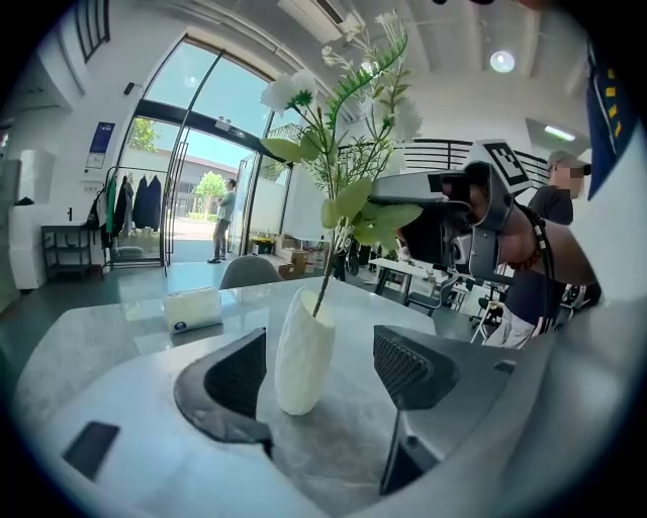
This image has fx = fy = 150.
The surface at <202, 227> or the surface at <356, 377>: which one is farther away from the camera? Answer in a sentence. It would be the surface at <202, 227>.
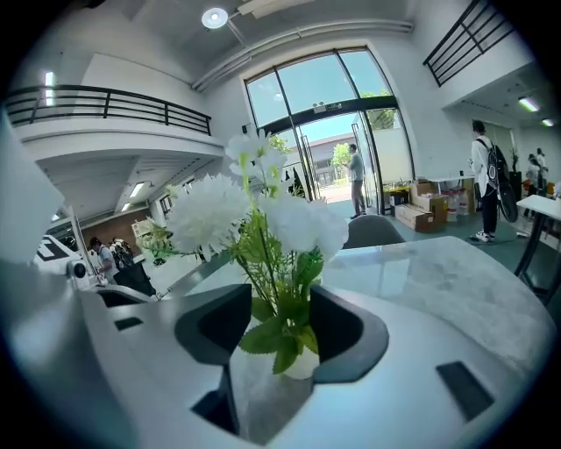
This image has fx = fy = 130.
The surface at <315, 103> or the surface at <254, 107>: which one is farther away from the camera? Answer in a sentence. It would be the surface at <254, 107>.
